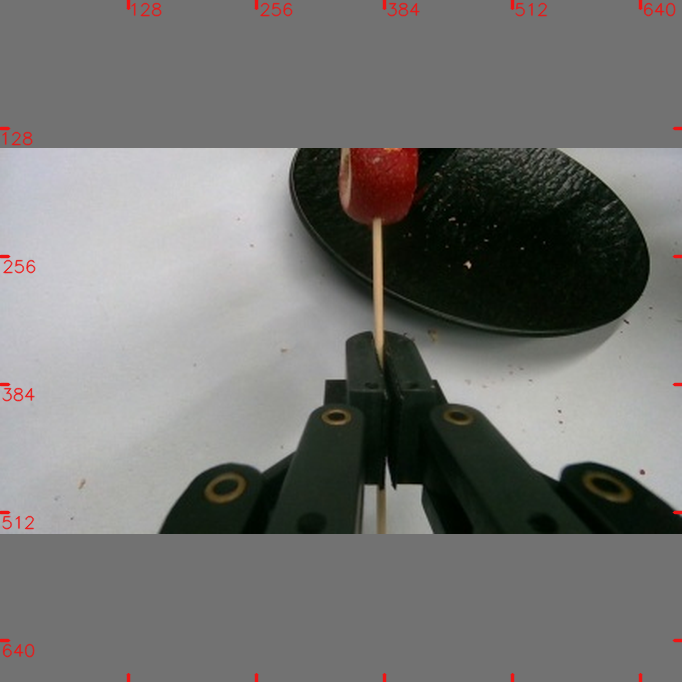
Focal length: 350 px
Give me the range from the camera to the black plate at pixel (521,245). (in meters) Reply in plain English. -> About 0.203 meters from the camera.
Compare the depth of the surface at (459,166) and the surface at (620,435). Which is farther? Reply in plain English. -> Farther: the surface at (459,166)
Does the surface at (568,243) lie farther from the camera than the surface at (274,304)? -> Yep.
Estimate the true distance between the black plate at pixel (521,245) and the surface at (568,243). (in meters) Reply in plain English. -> Looks like 0.029 meters.
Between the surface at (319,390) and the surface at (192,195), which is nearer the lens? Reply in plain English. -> The surface at (319,390).
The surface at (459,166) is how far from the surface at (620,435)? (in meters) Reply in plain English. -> I get 0.193 meters.
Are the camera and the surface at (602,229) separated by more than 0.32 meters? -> Nope.
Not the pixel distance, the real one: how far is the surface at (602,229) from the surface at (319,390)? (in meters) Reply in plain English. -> I get 0.199 meters.
